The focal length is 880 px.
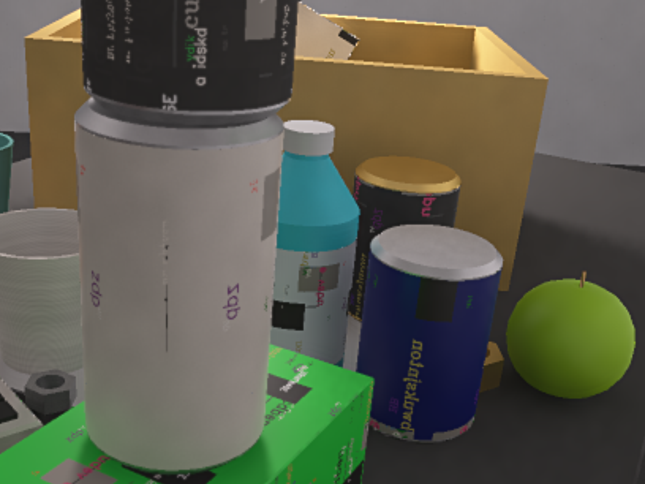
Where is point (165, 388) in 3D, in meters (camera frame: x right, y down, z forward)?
(-0.051, 0.047, 0.283)

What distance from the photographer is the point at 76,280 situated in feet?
1.677

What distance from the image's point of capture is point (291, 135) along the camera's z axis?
50.4 centimetres

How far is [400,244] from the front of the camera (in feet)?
1.611

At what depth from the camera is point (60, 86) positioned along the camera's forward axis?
654 mm

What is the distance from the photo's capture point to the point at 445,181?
1.983 ft

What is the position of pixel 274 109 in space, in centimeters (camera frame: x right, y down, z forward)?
(-1.5, -4.0, 27.3)

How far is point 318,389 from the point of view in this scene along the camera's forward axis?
362mm

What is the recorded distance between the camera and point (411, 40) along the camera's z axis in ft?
2.915

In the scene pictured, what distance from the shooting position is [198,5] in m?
0.246

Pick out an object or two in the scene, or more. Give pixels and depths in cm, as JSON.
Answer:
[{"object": "can", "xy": [427, 329], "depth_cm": 47.3}, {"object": "nut", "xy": [51, 391], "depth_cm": 49.4}, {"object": "cup", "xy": [32, 287], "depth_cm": 50.2}]
